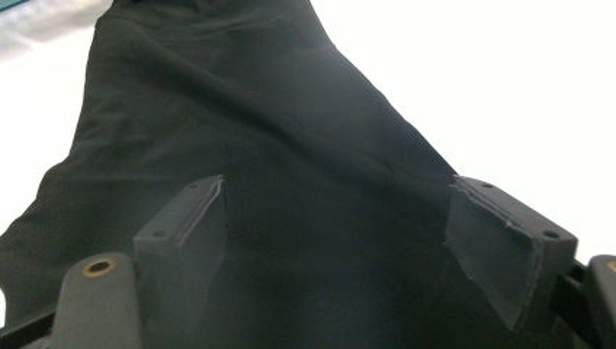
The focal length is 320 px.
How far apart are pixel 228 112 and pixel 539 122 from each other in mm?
193

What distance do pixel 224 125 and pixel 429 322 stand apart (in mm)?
159

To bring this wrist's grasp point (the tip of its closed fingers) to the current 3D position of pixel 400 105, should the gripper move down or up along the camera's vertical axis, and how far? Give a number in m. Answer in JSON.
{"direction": "up", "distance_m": 0.053}

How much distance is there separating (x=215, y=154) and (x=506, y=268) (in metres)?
0.160

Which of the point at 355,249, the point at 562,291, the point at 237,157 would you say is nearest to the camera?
the point at 562,291

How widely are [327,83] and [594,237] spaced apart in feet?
0.553

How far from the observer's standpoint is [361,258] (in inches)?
5.94

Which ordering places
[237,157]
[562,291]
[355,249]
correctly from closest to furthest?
[562,291] < [355,249] < [237,157]

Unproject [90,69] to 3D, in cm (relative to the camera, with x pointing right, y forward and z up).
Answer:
(-17.4, 25.3, 8.6)

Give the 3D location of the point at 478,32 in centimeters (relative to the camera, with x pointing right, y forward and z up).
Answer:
(13.4, 24.4, 11.1)

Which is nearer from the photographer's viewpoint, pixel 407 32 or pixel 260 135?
pixel 260 135

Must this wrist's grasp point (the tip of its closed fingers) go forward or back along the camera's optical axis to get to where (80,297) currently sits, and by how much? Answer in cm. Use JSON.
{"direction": "back", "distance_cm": 5.7}

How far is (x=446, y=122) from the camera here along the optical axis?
192 millimetres

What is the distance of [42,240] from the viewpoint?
16.7 centimetres

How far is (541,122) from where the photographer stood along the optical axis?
18.7 cm

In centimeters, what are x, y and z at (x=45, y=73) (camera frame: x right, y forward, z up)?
(-21.5, 25.7, 8.4)

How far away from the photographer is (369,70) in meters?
0.226

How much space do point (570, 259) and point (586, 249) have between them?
0.346ft

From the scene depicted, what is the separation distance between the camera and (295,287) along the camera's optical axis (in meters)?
0.142

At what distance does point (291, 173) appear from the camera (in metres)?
0.183

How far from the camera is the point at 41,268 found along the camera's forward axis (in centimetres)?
15.6

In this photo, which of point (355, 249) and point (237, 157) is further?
point (237, 157)

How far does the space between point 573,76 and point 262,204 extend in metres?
0.220

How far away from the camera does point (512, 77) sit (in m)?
0.211

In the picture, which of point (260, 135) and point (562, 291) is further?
point (260, 135)

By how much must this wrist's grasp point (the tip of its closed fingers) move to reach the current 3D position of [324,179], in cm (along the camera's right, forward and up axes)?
(0.1, 6.8, 0.6)

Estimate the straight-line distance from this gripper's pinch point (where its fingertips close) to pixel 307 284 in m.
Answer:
0.052
